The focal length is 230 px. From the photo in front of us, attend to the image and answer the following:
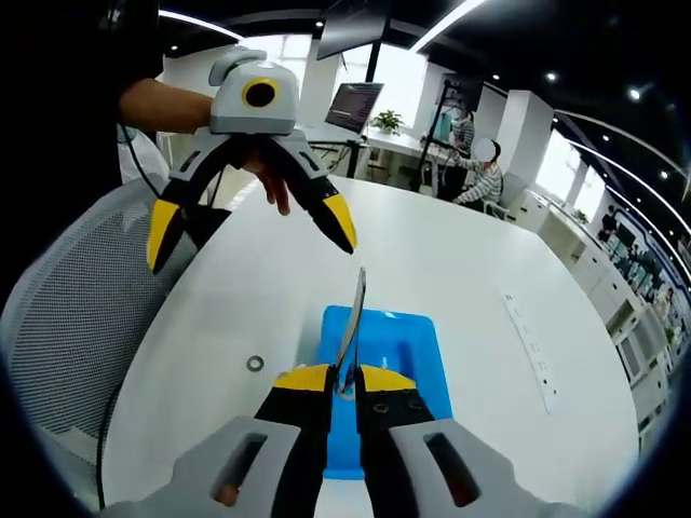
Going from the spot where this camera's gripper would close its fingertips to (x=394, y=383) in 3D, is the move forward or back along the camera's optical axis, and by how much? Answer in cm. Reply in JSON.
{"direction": "back", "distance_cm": 3.9}

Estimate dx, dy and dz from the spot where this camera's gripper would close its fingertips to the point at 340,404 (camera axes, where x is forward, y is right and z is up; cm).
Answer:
(7.2, -1.1, -7.9)

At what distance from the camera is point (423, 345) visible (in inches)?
9.30

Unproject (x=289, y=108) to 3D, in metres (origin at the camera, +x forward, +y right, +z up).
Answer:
(0.154, -0.048, 0.130)

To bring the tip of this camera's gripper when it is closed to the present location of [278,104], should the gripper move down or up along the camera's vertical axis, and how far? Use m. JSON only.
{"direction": "up", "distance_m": 0.192}

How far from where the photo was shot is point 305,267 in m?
0.351

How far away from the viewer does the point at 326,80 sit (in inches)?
119.34

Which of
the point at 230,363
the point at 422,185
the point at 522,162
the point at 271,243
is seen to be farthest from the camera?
the point at 522,162

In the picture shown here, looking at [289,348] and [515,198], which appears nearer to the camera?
[289,348]

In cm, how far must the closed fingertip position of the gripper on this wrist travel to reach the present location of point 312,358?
12.6

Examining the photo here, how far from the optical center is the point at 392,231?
0.496m

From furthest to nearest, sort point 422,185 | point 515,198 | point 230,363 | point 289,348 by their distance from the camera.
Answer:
1. point 422,185
2. point 515,198
3. point 289,348
4. point 230,363

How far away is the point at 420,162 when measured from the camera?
175.9cm

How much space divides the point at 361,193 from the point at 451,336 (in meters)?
0.473

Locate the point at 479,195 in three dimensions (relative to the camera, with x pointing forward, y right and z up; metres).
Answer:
(1.657, 1.134, 0.584)

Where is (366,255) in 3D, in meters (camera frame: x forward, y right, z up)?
(0.408, 0.034, 0.016)

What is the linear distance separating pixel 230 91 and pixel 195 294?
0.255 metres

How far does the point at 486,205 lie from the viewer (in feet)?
5.619

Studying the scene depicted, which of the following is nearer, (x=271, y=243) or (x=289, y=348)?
(x=289, y=348)

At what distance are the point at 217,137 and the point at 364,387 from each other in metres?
0.206

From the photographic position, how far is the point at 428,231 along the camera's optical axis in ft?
1.755

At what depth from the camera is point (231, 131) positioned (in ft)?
0.496

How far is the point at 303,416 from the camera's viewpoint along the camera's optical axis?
62 millimetres

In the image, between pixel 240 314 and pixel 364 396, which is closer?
pixel 364 396

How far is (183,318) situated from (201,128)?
22.1cm

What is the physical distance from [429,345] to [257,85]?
29.5cm

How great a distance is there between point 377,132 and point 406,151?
860mm
